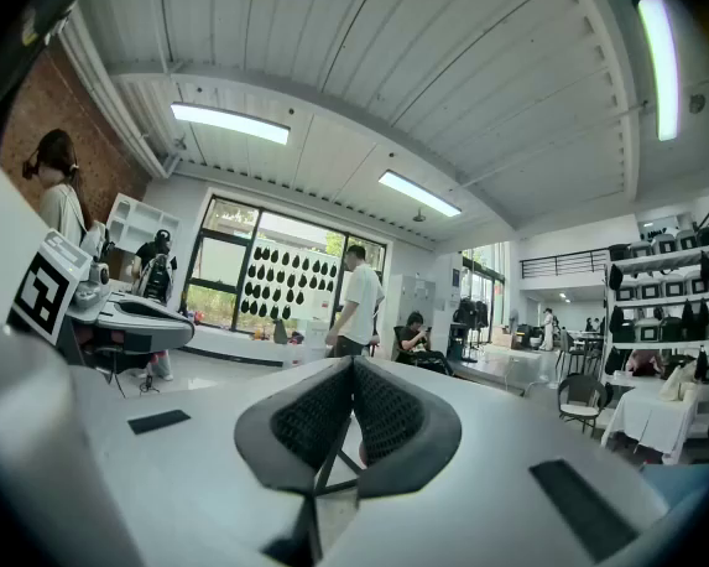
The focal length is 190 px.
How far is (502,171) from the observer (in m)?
1.557

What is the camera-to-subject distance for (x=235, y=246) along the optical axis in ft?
9.149

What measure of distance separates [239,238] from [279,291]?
1132mm

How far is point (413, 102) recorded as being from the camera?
1.079m

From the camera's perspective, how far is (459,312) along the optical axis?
169.11 inches

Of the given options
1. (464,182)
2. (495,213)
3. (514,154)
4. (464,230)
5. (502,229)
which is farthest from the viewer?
(464,230)

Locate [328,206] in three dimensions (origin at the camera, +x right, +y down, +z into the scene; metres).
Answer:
(-0.448, -1.317, 2.998)

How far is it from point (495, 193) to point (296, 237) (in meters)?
3.220

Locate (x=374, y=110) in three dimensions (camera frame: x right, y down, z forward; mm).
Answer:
(171, -1499, 1233)

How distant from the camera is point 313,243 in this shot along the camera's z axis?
3332mm

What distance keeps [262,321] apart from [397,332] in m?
2.201

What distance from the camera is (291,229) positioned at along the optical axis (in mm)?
3175

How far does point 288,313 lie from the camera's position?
313.6 centimetres

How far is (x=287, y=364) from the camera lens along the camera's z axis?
257.9 centimetres

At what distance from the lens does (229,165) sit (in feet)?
7.094

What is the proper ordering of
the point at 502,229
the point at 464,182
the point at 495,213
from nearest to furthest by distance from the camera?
the point at 464,182
the point at 495,213
the point at 502,229

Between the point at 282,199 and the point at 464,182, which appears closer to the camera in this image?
the point at 464,182

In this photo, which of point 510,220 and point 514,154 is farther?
point 510,220

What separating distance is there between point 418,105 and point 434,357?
2791 millimetres

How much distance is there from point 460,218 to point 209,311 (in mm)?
4455

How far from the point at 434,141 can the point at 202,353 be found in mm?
4006

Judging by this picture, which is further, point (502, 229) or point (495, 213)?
point (502, 229)

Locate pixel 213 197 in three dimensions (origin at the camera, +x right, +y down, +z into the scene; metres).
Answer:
(-2.454, -1.438, 2.570)
